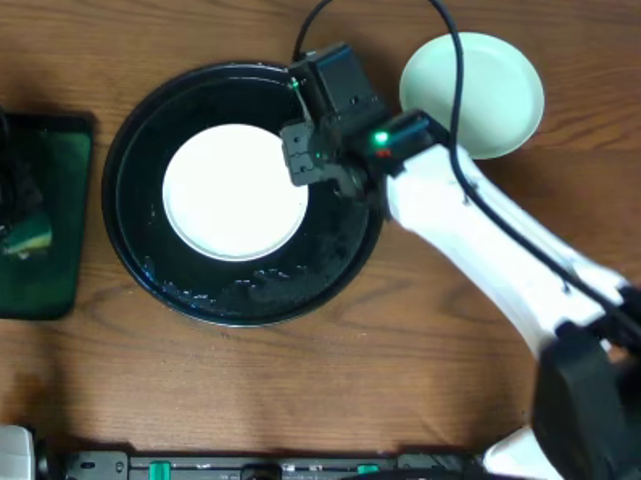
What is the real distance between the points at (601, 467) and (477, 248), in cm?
15.1
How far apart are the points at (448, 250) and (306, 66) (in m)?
0.207
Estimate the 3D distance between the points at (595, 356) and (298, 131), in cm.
39.5
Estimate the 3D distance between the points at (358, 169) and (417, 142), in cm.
5.1
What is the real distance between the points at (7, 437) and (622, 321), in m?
0.498
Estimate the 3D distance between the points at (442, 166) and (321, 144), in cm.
18.0
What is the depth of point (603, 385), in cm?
43.0
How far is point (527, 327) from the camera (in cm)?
47.6
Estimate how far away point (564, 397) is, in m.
0.434
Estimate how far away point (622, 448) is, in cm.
44.7
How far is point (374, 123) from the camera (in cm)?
64.5
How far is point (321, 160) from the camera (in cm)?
71.8
